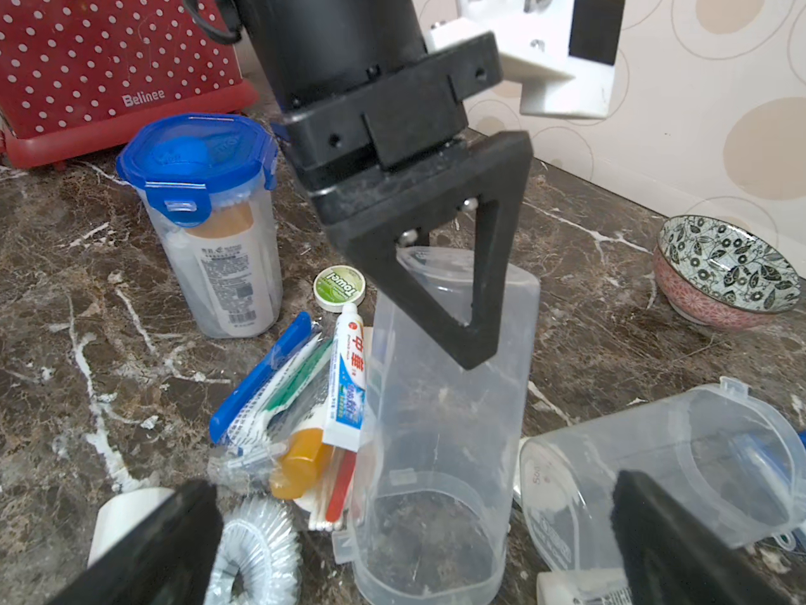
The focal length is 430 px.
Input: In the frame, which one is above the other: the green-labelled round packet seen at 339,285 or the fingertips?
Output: the green-labelled round packet seen at 339,285
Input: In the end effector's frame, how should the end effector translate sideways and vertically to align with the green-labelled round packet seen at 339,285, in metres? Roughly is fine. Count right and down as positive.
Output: [-0.07, 0.10]
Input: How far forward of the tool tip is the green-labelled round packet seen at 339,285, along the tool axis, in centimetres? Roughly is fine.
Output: 27
